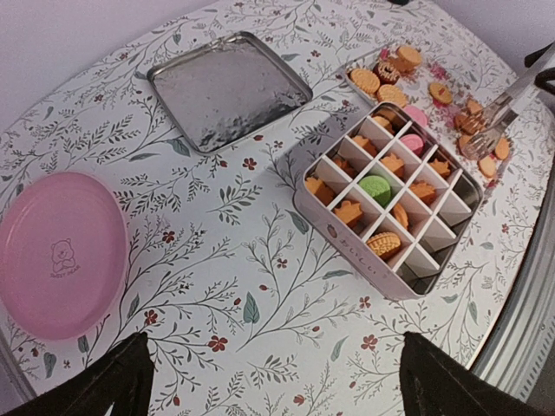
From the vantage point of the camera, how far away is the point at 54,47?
12.42 inches

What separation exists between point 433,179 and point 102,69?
509 millimetres

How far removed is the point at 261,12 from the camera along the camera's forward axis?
0.47 m

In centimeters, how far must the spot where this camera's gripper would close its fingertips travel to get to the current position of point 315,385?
22.7

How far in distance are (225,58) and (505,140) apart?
0.49 m

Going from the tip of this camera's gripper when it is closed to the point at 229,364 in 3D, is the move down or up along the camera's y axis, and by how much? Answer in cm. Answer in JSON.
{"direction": "down", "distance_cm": 11.2}

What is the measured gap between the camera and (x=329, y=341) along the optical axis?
11.32 inches

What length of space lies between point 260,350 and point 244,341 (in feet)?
0.06

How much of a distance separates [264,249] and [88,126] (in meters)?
0.30

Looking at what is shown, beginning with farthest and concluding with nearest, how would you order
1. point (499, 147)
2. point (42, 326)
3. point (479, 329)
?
1. point (499, 147)
2. point (479, 329)
3. point (42, 326)

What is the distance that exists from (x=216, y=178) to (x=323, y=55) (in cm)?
27.6

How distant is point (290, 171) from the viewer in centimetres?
35.4

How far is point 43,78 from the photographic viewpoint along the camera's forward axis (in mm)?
338

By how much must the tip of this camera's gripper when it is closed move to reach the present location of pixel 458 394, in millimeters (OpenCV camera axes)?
(47, -3, -39)

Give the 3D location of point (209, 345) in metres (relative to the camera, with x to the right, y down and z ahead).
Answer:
(-0.067, 0.145, 0.275)

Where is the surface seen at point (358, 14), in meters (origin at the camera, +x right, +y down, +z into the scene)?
(0.171, -0.388, 0.503)

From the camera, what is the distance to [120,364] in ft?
0.23

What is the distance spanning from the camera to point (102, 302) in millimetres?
269

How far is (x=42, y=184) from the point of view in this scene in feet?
0.95

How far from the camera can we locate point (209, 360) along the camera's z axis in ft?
0.88

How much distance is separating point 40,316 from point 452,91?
0.71m

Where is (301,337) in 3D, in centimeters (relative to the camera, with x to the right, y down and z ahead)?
(2.8, 13.9, 28.7)

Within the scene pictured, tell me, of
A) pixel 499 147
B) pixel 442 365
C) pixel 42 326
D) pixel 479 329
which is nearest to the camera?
pixel 442 365

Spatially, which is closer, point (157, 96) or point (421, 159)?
point (421, 159)

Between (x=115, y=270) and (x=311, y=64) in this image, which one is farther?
(x=311, y=64)

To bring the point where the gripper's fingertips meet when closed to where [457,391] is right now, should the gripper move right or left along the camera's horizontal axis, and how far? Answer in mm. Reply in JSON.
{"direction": "right", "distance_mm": 46}

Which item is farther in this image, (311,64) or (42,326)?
(311,64)
